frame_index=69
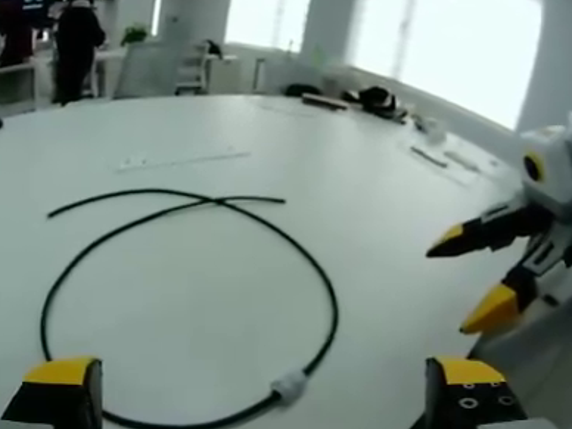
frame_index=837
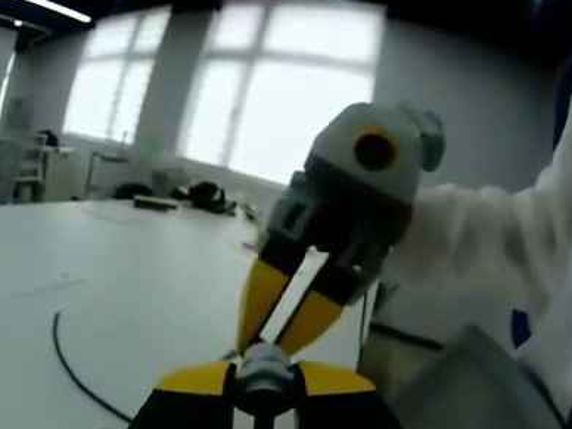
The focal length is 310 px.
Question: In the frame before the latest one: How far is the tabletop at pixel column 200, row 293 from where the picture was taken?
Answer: I'd say 1.0 feet.

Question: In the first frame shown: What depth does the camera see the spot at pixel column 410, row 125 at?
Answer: It's about 5.0 feet away.

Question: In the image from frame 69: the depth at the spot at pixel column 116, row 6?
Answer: Its depth is about 11.7 feet.

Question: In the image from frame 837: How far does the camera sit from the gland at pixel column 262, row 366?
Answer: I'd say 0.3 feet.

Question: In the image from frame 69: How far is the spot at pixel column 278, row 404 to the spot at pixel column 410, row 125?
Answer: Roughly 5.2 feet.

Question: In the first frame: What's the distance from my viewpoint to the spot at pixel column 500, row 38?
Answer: I'd estimate 5.3 feet.

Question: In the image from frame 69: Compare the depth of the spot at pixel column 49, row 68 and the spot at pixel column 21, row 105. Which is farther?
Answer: Probably the spot at pixel column 49, row 68.

